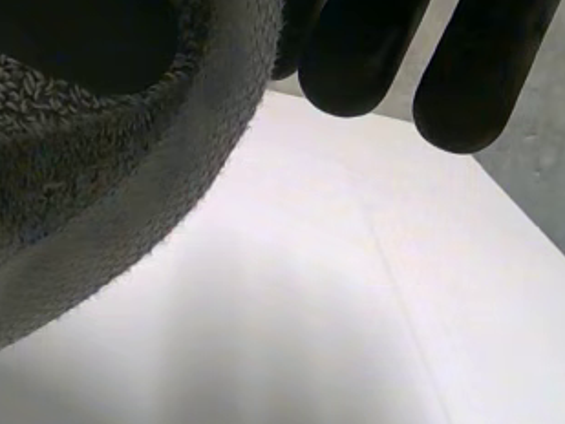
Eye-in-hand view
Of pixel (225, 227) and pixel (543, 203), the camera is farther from pixel (543, 203).
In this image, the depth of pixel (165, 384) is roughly 23.1 centimeters.
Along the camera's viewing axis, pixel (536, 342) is 33.7 centimeters out.
